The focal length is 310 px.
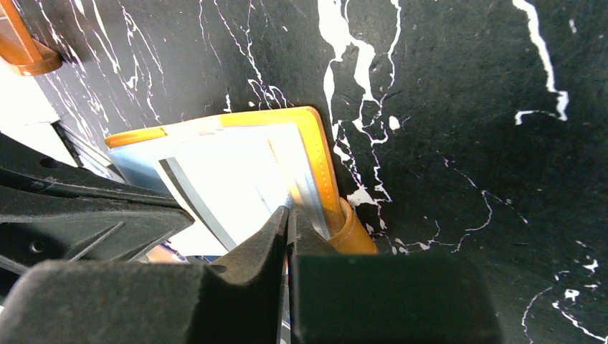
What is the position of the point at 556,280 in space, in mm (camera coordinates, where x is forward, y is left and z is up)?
(92, -76, -32)

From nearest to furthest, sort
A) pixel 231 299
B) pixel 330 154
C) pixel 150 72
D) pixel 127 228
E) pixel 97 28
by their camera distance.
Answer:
1. pixel 231 299
2. pixel 330 154
3. pixel 127 228
4. pixel 150 72
5. pixel 97 28

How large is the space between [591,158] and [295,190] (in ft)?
0.34

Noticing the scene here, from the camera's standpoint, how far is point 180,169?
0.539ft

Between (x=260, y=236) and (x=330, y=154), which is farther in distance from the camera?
(x=330, y=154)

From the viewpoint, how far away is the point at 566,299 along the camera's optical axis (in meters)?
0.09

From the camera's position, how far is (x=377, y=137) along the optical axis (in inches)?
4.28

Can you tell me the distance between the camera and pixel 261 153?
14.4cm

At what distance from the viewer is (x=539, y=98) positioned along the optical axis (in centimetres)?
7.2

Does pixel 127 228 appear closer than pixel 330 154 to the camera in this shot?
No

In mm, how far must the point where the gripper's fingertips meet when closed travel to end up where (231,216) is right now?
48

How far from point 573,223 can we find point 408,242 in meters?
0.06

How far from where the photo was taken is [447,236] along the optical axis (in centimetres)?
11.0

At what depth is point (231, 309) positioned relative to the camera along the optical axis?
0.04 metres

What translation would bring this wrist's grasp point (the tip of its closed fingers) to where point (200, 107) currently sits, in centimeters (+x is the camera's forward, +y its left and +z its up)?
(3.0, 5.2, 5.7)

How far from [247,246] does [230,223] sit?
98mm

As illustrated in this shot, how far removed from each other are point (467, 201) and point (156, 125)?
224mm

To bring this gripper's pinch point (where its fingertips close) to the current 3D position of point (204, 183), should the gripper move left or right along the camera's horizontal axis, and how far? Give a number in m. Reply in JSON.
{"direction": "left", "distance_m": 0.046}

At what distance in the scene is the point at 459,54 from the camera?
0.257 ft

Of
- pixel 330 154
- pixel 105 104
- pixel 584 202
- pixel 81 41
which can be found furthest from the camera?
pixel 105 104

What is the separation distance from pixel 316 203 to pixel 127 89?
0.629 ft

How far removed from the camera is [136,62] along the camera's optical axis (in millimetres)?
205

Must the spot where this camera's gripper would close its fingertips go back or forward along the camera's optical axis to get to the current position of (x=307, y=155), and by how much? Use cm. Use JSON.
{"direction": "back", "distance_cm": 2.0}

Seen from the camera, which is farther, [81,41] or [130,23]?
[81,41]

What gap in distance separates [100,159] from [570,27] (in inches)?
21.58

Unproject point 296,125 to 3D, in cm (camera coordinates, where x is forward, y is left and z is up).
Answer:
(12.5, 0.3, 2.0)

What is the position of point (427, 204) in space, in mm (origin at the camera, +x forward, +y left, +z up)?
(109, -43, -10)
